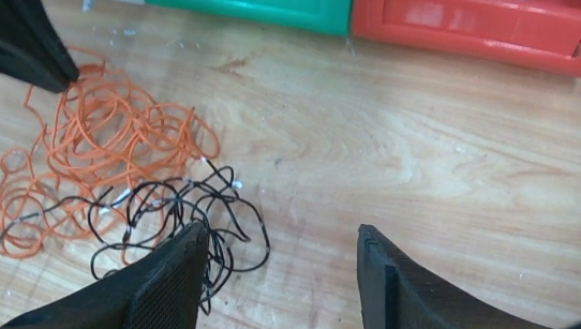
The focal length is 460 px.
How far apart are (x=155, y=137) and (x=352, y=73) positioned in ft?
0.396

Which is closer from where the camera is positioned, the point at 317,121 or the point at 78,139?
the point at 317,121

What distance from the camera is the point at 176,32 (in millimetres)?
289

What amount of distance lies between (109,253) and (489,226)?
20.6 centimetres

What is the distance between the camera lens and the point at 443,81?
0.248 metres

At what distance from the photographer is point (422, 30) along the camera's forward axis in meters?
0.219

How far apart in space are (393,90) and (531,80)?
0.071 metres

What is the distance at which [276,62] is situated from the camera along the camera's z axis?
270 millimetres

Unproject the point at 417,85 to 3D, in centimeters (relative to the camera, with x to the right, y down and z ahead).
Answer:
(6.9, -4.3, 25.0)

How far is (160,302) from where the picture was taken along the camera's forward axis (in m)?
0.101

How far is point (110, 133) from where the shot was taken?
0.282 meters

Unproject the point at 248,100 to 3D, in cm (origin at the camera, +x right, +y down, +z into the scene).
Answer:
(-2.4, -3.7, 26.8)

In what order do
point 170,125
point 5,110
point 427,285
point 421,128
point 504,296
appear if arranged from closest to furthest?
point 427,285 → point 504,296 → point 421,128 → point 170,125 → point 5,110

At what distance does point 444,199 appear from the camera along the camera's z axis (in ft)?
0.763

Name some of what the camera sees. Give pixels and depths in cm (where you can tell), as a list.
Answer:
- black cables (184, 202)
- red bin (537, 25): 20.3 cm

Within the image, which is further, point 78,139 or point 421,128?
point 78,139

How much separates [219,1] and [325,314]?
172 millimetres

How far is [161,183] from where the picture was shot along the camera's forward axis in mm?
265
